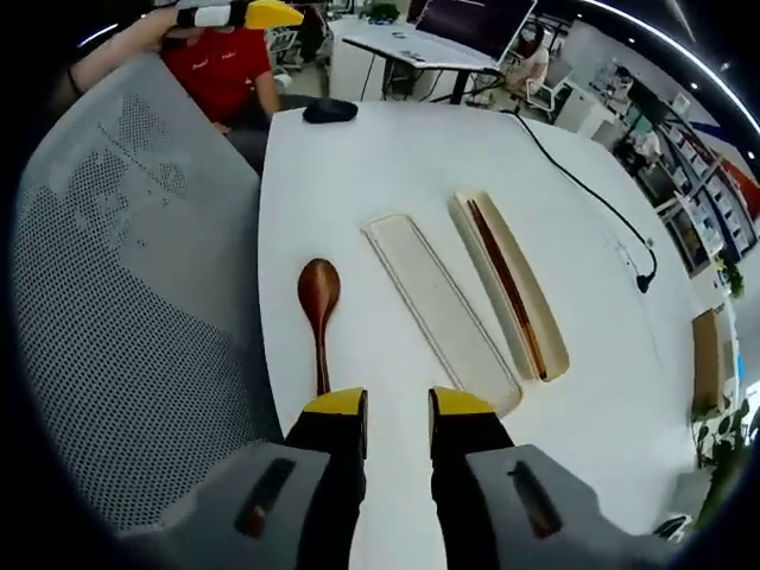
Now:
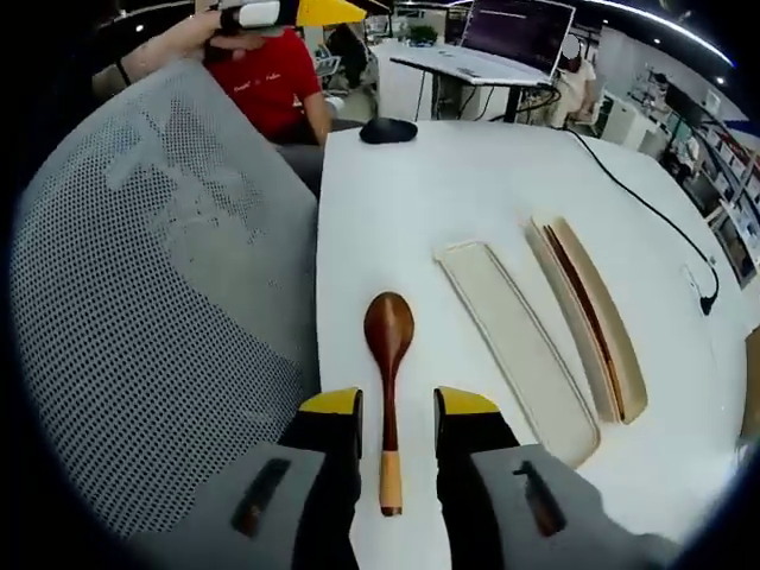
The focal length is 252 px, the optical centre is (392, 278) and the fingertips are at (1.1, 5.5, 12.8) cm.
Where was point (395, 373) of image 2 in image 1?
[324, 329]
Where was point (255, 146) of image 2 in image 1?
[204, 132]
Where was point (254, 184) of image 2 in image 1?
[200, 166]
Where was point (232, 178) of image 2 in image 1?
[179, 162]
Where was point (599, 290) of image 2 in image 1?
[517, 259]
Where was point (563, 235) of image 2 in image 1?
[485, 209]
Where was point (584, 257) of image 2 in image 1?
[504, 228]
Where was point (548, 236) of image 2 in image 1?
[470, 210]
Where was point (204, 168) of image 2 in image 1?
[155, 154]
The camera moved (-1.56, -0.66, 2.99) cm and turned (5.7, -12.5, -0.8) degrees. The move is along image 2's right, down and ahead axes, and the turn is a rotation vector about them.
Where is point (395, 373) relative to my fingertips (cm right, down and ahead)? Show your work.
Same point in image 1: (324, 329)
Lens distortion: too large to triangulate
Depth by eye ~ 18.1 cm
Right of the camera ~ 0.2 cm
Down from the camera ~ 7.2 cm
From the fingertips = (right, down, depth) - fingertips = (0.2, 7.2, 18.1) - (1.1, 5.5, 12.8) = (-0.9, 1.7, 5.3) cm
Between the fingers? no
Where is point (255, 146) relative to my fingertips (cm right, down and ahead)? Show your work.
Same point in image 1: (204, 132)
Lens distortion: too large to triangulate
Depth by eye ~ 21.0 cm
Right of the camera ~ -14.4 cm
Down from the camera ~ -13.9 cm
From the fingertips = (right, down, depth) - fingertips = (-14.4, -13.9, 21.0) - (1.1, 5.5, 12.8) = (-15.5, -19.4, 8.2) cm
Between the fingers? no
